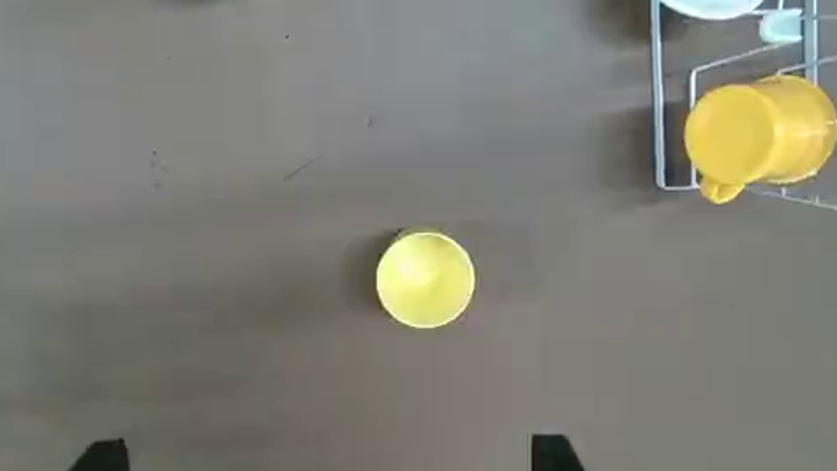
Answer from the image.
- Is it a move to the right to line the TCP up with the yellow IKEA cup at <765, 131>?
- Yes
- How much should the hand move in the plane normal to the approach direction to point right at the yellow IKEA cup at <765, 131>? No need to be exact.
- Go 26 centimeters right and 7 centimeters up.
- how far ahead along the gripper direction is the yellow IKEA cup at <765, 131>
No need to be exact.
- Around 28 centimeters to go.
